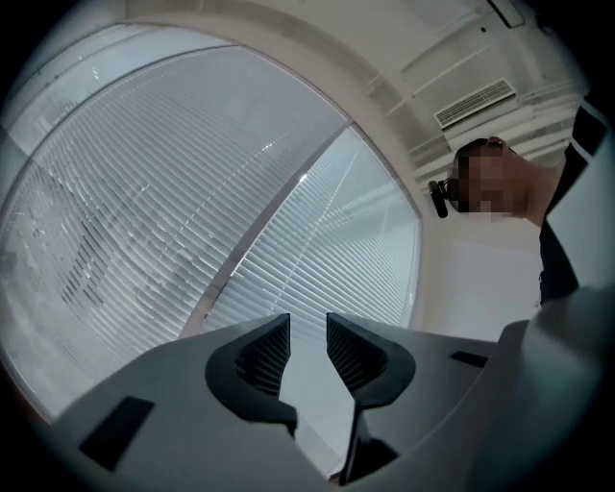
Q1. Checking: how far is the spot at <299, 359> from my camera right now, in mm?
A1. 397mm or so.

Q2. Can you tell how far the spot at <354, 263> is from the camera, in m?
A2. 0.577m from the camera.

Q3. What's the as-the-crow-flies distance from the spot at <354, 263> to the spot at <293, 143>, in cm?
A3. That's roughly 53.9cm.

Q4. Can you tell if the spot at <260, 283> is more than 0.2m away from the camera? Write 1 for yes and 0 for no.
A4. 1

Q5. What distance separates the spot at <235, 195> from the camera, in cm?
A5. 37.2cm, roughly.

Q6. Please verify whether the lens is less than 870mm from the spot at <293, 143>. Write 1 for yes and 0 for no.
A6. 1

